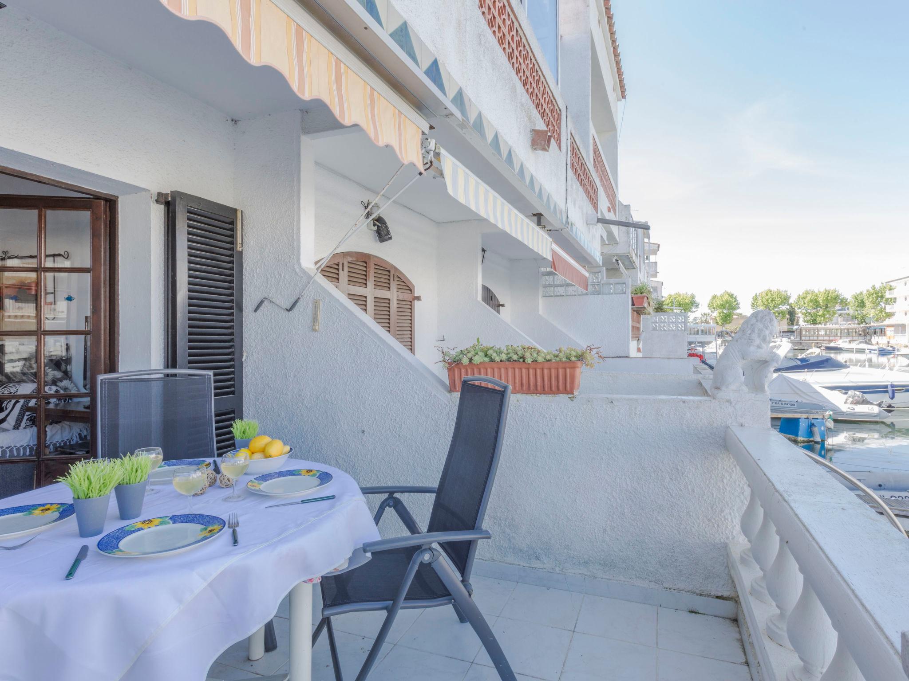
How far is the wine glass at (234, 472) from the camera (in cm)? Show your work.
Opposite edges: (234, 452), (234, 501)
Real size ≈ 18.5 cm
Size in pixels = 501 - 452 = 49 px
Focal length ≈ 490 px
Distance from the camera = focal length · real size / size in pixels = 490 · 18.5 / 49 = 185.0 cm
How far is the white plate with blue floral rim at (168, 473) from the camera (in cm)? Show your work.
Opposite edges: (150, 482), (204, 458)
Real size ≈ 25.6 cm
Size in pixels = √((204 - 150)² + (482 - 458)²) = 59 px
Distance from the camera = focal length · real size / size in pixels = 490 · 25.6 / 59 = 212.6 cm
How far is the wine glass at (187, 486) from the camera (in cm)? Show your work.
Opposite edges: (189, 465), (189, 512)
Real size ≈ 16.1 cm
Size in pixels = 512 - 465 = 47 px
Distance from the camera = focal length · real size / size in pixels = 490 · 16.1 / 47 = 167.9 cm
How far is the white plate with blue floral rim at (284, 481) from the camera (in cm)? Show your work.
Opposite edges: (247, 486), (332, 477)
Real size ≈ 34.6 cm
Size in pixels = √((332 - 247)² + (486 - 477)²) = 85 px
Distance from the camera = focal length · real size / size in pixels = 490 · 34.6 / 85 = 199.5 cm
